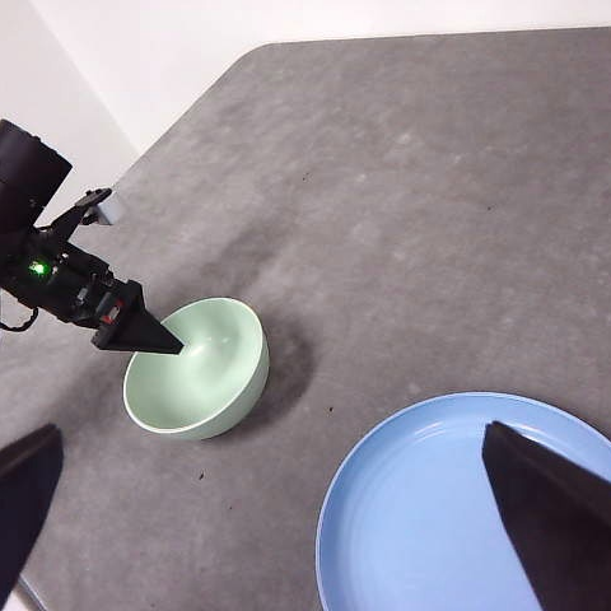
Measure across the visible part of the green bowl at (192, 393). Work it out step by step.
Physical size ≈ 13.2 cm
Edges: (151, 430), (253, 311)
Apparent size = √((253 - 151)² + (430 - 311)²) = 157 px
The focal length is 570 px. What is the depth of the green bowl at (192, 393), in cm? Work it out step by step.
Distance = focal length × physical size / apparent size = 570 × 13.2 / 157 = 47.9 cm
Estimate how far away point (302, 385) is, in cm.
49.2
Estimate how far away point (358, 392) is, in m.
0.464
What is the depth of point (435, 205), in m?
0.567
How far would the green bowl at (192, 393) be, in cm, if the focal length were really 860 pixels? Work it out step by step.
Distance = focal length × physical size / apparent size = 860 × 13.2 / 157 = 72.3 cm
